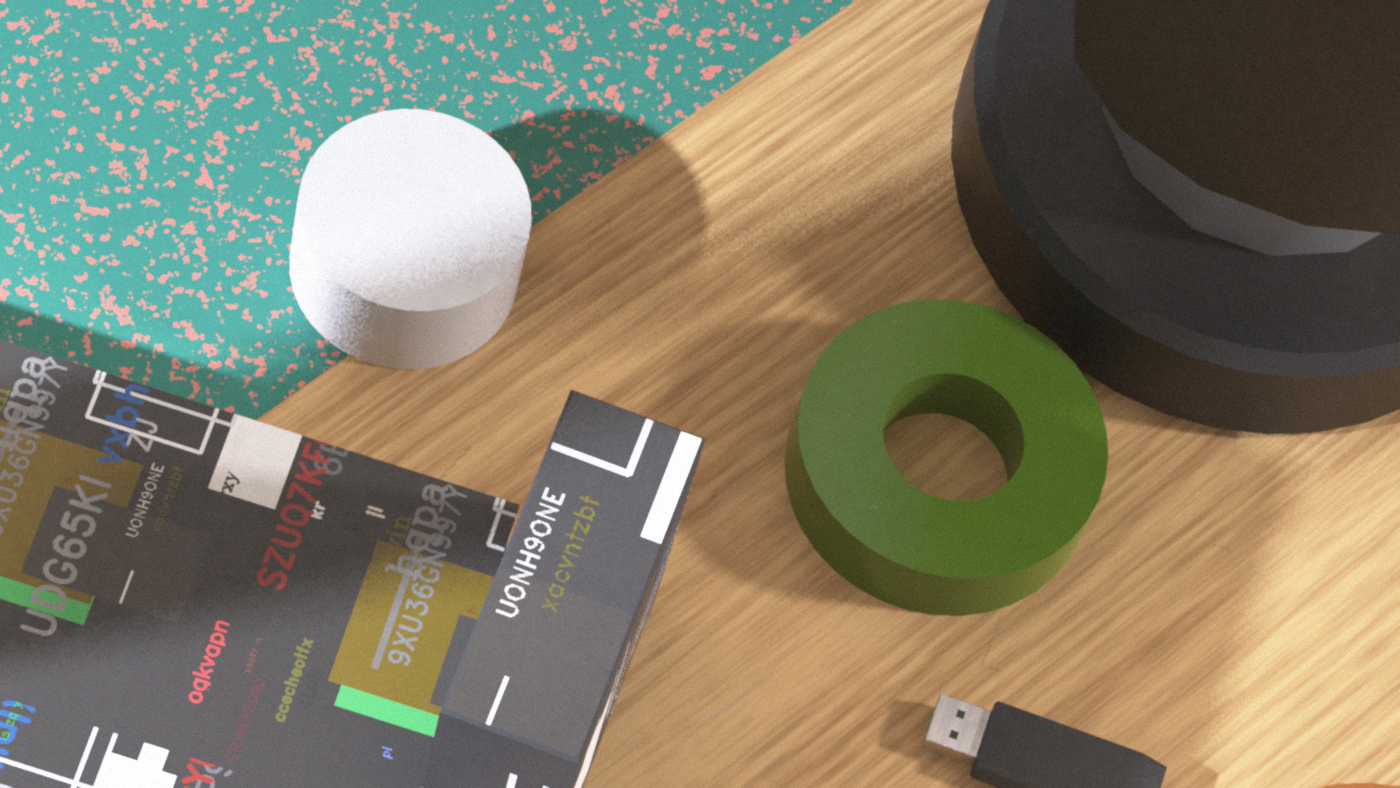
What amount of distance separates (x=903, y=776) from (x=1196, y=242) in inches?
5.50

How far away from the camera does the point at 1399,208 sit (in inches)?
41.35

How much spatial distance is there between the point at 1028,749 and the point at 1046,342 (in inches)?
3.80

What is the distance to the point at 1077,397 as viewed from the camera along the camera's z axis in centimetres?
110.6

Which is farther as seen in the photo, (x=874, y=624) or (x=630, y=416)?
(x=874, y=624)

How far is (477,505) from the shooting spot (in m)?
1.068

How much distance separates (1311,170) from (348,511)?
21.8 cm

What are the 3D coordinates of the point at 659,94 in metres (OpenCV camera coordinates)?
(-0.009, -0.070, 1.151)

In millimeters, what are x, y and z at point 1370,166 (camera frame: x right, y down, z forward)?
(141, -48, 1041)

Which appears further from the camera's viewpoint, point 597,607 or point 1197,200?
point 1197,200

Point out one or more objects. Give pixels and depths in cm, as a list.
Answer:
- box [566,603]: 99.7 cm

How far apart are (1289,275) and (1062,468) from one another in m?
0.069

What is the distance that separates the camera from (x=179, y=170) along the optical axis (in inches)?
44.20

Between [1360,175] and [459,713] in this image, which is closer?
[459,713]

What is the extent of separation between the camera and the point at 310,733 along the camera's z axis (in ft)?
3.401

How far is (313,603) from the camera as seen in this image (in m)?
1.051

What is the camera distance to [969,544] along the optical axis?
1.084 m

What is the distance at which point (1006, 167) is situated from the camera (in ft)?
3.658
